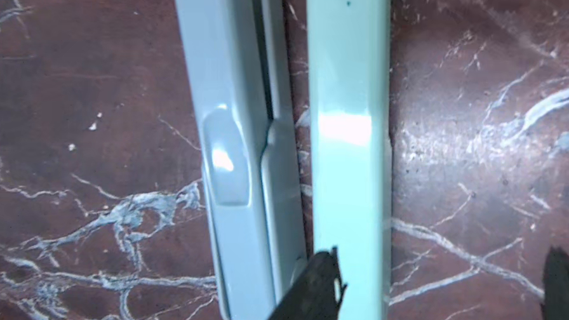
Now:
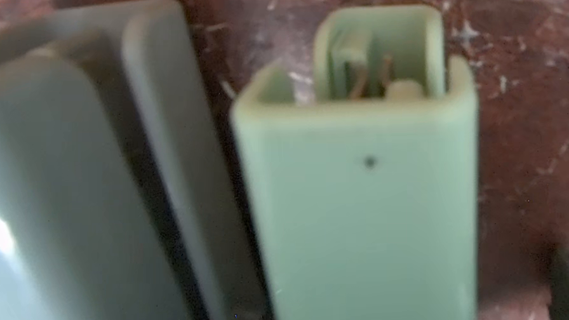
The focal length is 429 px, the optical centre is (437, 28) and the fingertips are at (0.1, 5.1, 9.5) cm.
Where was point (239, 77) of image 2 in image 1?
[297, 2]
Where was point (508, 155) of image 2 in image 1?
[419, 55]
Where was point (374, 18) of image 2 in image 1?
out of view
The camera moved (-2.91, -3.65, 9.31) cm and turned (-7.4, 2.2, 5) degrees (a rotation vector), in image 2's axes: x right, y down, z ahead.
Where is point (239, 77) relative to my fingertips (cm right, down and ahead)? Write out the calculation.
Same point in image 1: (297, 2)
Lens distortion: small
With the camera's turn undone = (297, 2) rotated by (7.4, -2.2, -5) degrees = (272, -42)
Shift in y = -42 − 77 = -119 px
Pixels from centre = -42 − 28 = -70 px
Depth = (focal length × move down − pixels from centre × move ahead) ÷ shift = (429 × (-3.65) − (-70) × 9.31) ÷ (-119) = (-1565.85 − (-651.7)) ÷ (-119) = -914.15 ÷ (-119) = 7.7 cm
Right of the camera = (x − centre x) × depth ÷ focal length = (239 − 437) × 7.7 ÷ 429 = -3.6 cm
Down from the camera = (y − centre y) × depth ÷ focal length = (77 − 28) × 7.7 ÷ 429 = 0.9 cm
From the fingertips = (right, down, depth) − fingertips = (-3.6, 0.9, 7.7) − (0.1, 5.1, 9.5) = (-3.7, -4.2, -1.8) cm
If I closed now, would that point be between the fingertips? no
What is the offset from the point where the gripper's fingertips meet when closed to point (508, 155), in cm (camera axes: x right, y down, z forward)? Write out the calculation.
Same point in image 1: (419, 55)
Lens distortion: small
With the camera's turn undone = (419, 55) rotated by (7.4, -2.2, -5) degrees = (402, 2)
Shift in y = 2 − 155 = -153 px
Pixels from centre = 2 − 28 = -26 px
Depth = (focal length × move down − pixels from centre × move ahead) ÷ shift = (429 × (-3.65) − (-26) × 9.31) ÷ (-153) = (-1565.85 − (-242.06)) ÷ (-153) = -1323.79 ÷ (-153) = 8.7 cm
Right of the camera ≈ 1.4 cm
Down from the camera ≈ 2.4 cm
From the fingertips = (right, down, depth) − fingertips = (1.4, 2.4, 8.7) − (0.1, 5.1, 9.5) = (1.3, -2.7, -0.8) cm
If I closed now, would that point be between the fingertips? no
